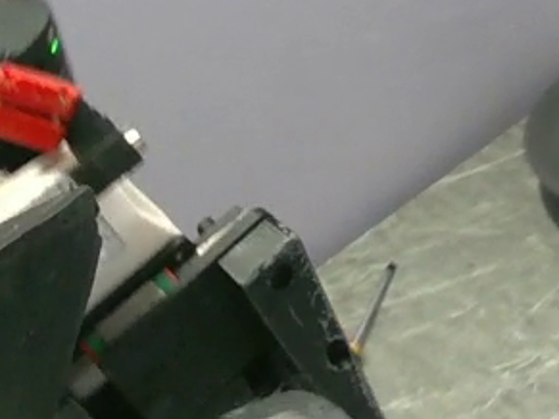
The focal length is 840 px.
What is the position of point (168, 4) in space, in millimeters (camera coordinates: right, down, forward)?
(-90, -168, 679)

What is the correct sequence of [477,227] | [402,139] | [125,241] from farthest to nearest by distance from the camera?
[402,139], [477,227], [125,241]

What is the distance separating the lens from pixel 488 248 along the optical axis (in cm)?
77.0

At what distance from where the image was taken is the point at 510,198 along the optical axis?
2.609 ft

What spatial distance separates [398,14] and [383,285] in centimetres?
25.6

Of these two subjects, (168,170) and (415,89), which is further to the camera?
(415,89)

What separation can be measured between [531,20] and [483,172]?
0.167 meters

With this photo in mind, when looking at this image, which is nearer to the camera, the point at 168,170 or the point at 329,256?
the point at 168,170

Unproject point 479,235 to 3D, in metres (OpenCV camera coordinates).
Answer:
(0.190, 0.024, 0.784)

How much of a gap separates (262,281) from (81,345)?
49mm

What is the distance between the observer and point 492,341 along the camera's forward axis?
70.7 centimetres

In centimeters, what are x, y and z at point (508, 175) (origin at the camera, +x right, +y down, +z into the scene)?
(22.8, -3.3, 81.6)

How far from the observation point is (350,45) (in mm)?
764

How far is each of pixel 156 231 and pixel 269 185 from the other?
58.1cm

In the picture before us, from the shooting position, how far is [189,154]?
0.760 meters

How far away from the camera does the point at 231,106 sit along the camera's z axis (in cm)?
75.0

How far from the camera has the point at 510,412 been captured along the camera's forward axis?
660mm

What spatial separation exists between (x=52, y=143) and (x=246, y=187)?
2.005 feet

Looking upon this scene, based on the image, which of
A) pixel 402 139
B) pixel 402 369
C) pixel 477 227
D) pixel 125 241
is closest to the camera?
pixel 125 241

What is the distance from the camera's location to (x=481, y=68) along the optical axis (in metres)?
0.837

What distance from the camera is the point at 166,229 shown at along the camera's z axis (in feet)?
0.772

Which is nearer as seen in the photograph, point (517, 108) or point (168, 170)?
point (168, 170)
